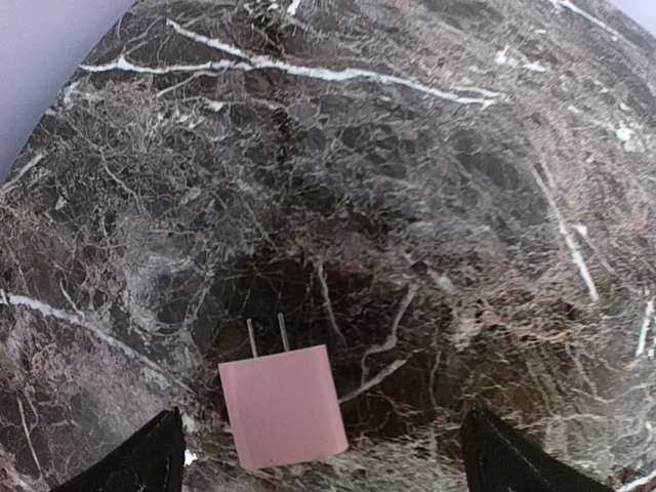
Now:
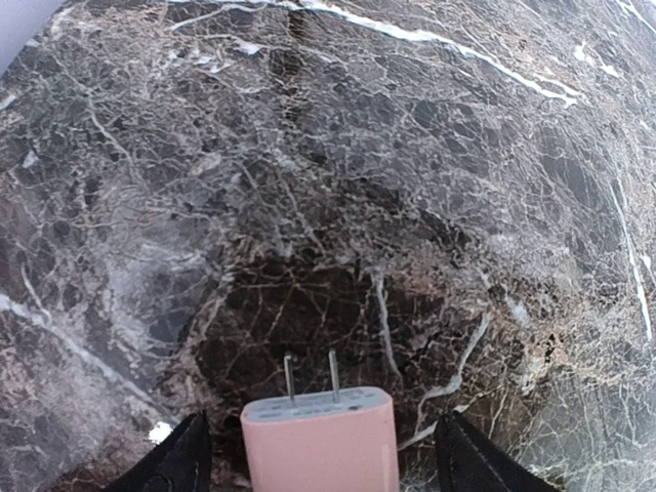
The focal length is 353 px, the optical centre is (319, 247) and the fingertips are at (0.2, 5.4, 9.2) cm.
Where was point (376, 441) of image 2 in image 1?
[315, 375]
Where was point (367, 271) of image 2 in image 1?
[310, 259]
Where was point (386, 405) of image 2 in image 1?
[320, 347]
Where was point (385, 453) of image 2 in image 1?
[324, 386]
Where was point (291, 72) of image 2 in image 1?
[247, 120]
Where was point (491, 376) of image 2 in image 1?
[423, 335]
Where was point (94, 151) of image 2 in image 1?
[110, 193]
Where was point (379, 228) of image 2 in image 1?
[317, 227]
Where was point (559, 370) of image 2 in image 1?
[492, 329]
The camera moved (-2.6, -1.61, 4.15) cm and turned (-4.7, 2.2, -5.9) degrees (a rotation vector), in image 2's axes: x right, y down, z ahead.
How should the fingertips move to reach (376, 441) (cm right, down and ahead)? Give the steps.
Same point in image 1: (315, 375)
Lens distortion: too large to triangulate
Estimated depth: about 8.1 cm
Right of the camera: about 1.5 cm
Down from the camera: about 5.0 cm
From the fingertips = (right, down, depth) - fingertips = (1.5, 5.0, 8.1) - (0.2, 5.4, 9.2) = (1.3, -0.4, -1.1) cm
Would the fingertips close on that exact spot? yes
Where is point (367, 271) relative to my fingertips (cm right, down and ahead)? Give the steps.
Same point in image 1: (310, 259)
Lens distortion: small
Corrected for the turn = (310, 259) rotated by (4.7, -2.2, 5.9) degrees = (297, 228)
Shift in x = 297 - 367 = -70 px
Pixels from centre = 297 - 319 = -22 px
Depth = (focal length * move right - pixels from centre * move ahead) / shift = (353 * (-2.6) - (-22) * 4.15) / (-70) = (-917.8 - (-91.3)) / (-70) = -826.5 / (-70) = 11.8 cm
Right of the camera = (x - centre x) * depth / focal length = (367 - 319) * 11.8 / 353 = 1.6 cm
Down from the camera = (y - centre y) * depth / focal length = (271 - 247) * 11.8 / 353 = 0.8 cm
From the fingertips = (right, down, depth) - fingertips = (1.6, 0.8, 11.8) - (0.2, 5.4, 9.2) = (1.4, -4.6, 2.6) cm
Would the fingertips close on that exact spot? no
